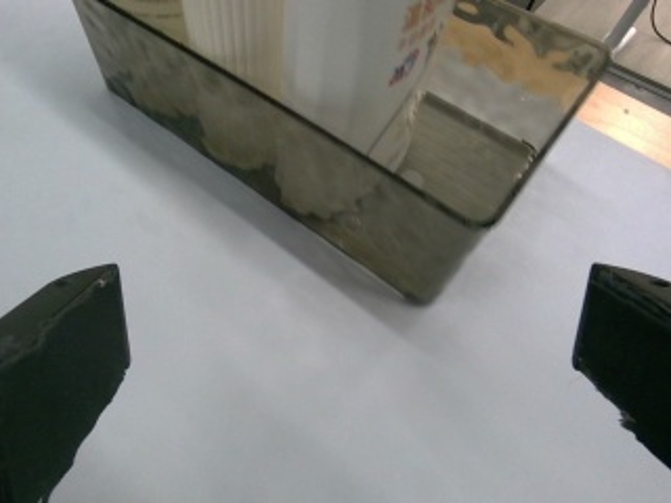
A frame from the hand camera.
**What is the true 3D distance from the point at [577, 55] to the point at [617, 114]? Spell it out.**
Fourteen centimetres.

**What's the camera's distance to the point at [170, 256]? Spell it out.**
Twenty-four centimetres.

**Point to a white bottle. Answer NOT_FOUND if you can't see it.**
[317, 51]

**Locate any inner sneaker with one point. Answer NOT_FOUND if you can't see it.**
NOT_FOUND

